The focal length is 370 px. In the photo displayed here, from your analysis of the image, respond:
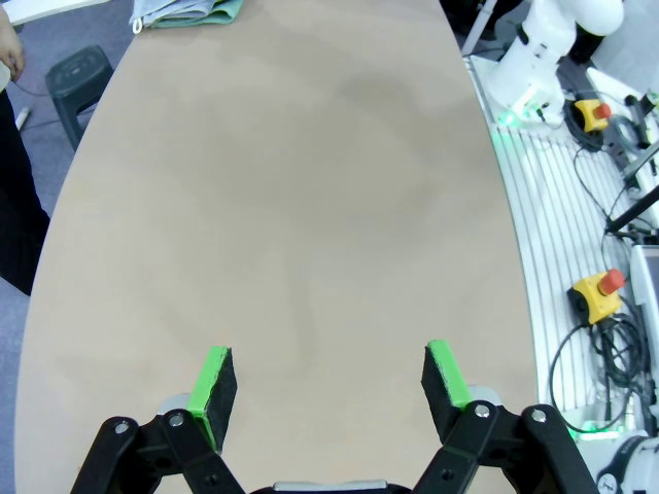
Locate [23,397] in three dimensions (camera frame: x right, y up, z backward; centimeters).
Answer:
(-34.2, -16.1, -29.5)

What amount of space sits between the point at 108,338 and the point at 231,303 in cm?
14.1

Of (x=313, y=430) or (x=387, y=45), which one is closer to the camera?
(x=313, y=430)

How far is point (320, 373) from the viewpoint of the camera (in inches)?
14.08

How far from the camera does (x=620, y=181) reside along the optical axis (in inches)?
29.31

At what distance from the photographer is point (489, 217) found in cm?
45.7

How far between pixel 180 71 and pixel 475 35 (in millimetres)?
1883

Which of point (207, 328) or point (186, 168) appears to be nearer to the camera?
point (207, 328)

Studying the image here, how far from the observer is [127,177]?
1.363ft

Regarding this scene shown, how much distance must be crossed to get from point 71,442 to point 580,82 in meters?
3.417

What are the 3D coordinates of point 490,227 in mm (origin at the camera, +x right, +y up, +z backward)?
(210, 34, -451)

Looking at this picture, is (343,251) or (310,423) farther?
(343,251)

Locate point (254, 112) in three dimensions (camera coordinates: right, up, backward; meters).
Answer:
(-0.099, 0.192, -0.476)

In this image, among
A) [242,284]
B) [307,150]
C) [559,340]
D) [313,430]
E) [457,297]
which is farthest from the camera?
[559,340]

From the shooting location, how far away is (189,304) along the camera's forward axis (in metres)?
0.367

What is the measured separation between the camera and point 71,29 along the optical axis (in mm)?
1802

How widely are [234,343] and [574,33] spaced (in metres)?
0.821

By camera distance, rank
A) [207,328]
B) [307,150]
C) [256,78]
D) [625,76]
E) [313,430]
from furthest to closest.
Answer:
1. [625,76]
2. [256,78]
3. [307,150]
4. [207,328]
5. [313,430]

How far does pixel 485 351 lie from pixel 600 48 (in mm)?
3405

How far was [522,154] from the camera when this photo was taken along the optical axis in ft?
2.320

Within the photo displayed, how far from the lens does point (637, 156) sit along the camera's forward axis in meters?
0.709

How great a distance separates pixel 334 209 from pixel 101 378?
1.051 feet

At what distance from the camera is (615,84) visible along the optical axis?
88.0 centimetres
